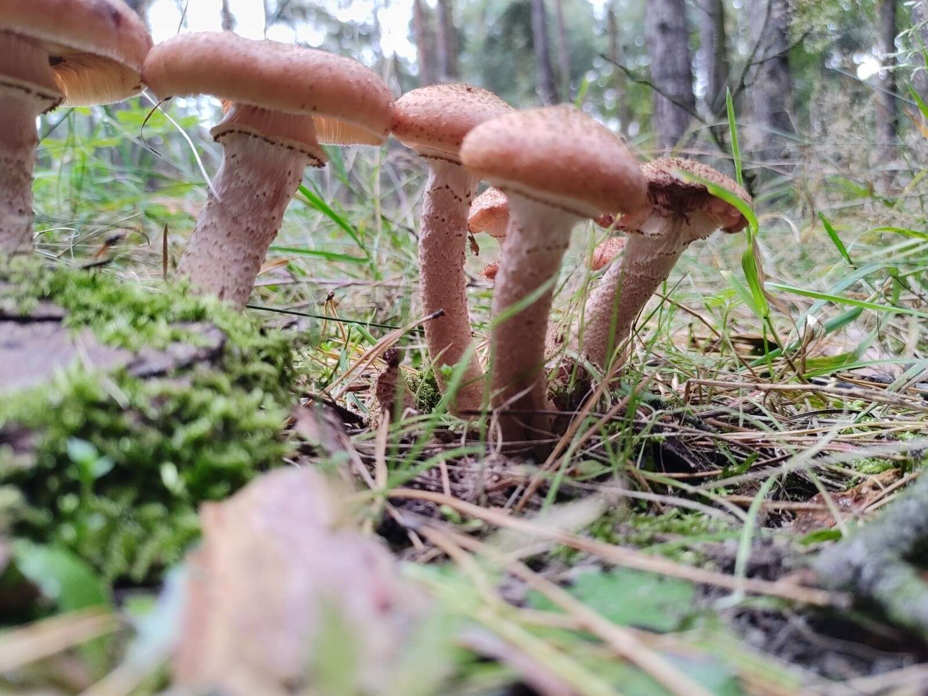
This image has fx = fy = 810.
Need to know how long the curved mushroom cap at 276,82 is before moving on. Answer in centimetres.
Roughly 7.3 cm.
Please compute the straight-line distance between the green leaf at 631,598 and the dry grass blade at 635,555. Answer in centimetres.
Roughly 1.7 cm.
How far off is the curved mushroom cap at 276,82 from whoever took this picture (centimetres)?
Roughly 23.7 cm.
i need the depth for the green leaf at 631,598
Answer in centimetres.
Roughly 18.0 cm.
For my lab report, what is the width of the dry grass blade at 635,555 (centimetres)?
Roughly 0.4 cm.
